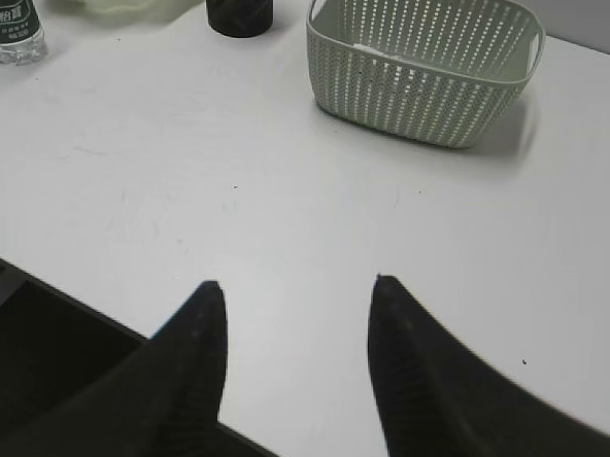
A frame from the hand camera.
the surface at column 214, row 420 distance to camera (meters): 0.109
camera range to the surface at column 334, row 400 (meters): 0.339
range to the surface at column 436, row 434 (meters): 0.075
